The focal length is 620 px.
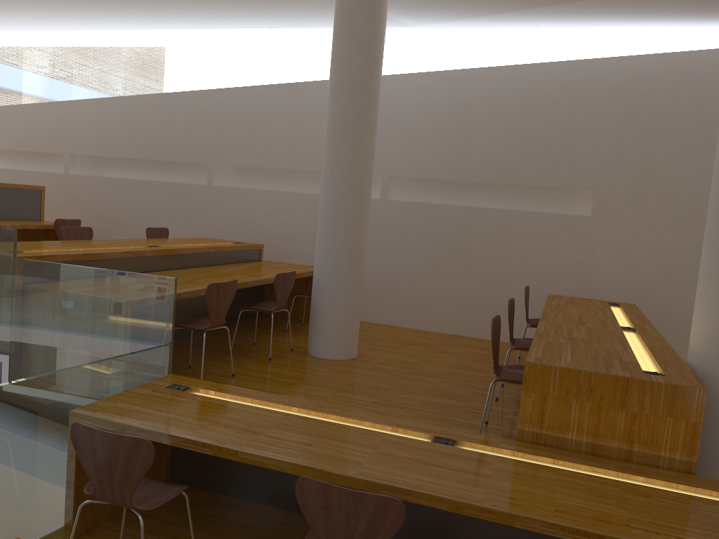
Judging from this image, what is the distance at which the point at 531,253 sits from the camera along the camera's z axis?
21.0 ft

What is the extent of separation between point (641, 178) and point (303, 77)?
150 inches

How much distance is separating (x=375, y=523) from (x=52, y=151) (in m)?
7.87

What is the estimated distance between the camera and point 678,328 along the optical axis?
19.7ft

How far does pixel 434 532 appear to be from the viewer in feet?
9.95

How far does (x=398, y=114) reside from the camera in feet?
22.1

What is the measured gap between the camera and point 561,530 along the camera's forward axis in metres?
2.13

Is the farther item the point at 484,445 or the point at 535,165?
the point at 535,165

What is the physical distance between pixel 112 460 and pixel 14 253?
1.96 meters

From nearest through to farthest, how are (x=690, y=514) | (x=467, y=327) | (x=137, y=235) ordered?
(x=690, y=514)
(x=467, y=327)
(x=137, y=235)

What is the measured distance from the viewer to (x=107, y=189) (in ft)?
26.4

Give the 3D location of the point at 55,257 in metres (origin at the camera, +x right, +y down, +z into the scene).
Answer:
(-1.97, -0.08, 4.04)

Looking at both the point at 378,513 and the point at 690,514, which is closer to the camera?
the point at 378,513

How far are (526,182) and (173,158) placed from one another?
13.9 ft

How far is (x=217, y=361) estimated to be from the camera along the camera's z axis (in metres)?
4.76

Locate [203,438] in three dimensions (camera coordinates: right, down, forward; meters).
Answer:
(-0.65, 0.71, 2.60)

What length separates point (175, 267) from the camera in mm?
5300

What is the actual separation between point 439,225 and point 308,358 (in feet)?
7.73

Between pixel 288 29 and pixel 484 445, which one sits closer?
pixel 484 445

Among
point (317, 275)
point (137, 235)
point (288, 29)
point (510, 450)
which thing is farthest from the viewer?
point (137, 235)

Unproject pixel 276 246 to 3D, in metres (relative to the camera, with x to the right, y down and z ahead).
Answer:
(-0.98, -0.27, 7.31)

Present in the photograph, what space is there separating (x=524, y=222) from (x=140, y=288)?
4.15 metres

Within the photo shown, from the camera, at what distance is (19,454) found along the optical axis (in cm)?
266
